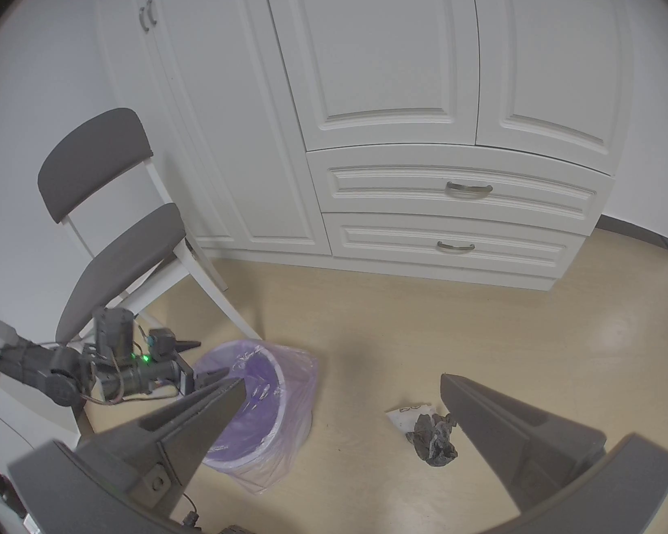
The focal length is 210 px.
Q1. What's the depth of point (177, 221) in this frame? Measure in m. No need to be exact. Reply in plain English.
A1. From the viewpoint of this photo, point (177, 221) is 0.38 metres away.

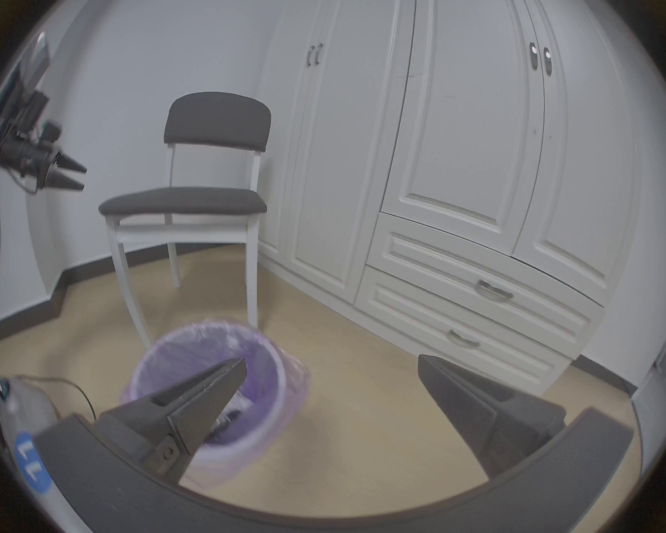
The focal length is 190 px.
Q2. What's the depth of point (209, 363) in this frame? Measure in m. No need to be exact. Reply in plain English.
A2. From the viewpoint of this photo, point (209, 363) is 0.28 metres away.

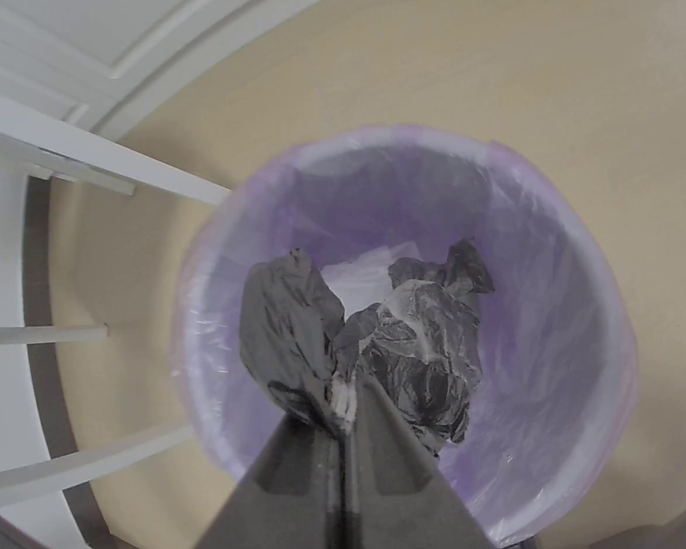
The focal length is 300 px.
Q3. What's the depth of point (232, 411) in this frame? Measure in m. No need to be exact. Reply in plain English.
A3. From the viewpoint of this photo, point (232, 411) is 0.18 metres away.

